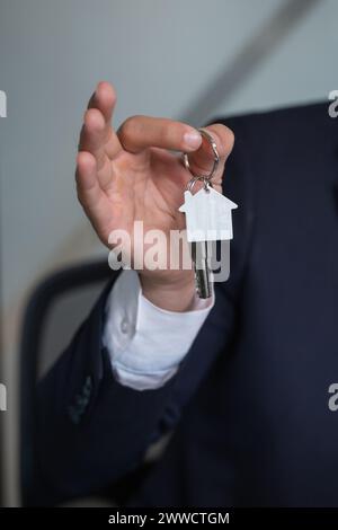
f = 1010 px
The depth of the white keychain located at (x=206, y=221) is 0.626 metres.
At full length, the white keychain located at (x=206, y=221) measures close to 0.102 metres.
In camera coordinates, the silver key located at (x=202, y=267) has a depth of 0.635 metres.
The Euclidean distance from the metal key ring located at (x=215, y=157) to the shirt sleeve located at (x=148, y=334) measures 0.213 metres.
